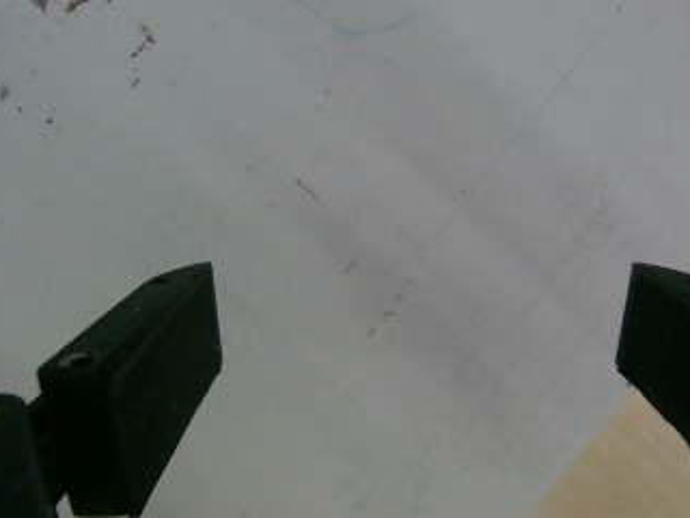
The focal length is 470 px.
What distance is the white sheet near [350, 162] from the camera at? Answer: Approx. 21.3 centimeters
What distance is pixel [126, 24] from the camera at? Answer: Approx. 21.3 centimeters
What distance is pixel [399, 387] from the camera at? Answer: Approx. 21.7 centimeters
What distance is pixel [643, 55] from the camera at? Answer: Approx. 20.9 centimeters
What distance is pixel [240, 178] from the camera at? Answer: Approx. 21.4 centimeters
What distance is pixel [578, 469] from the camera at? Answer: Approx. 22.7 centimeters
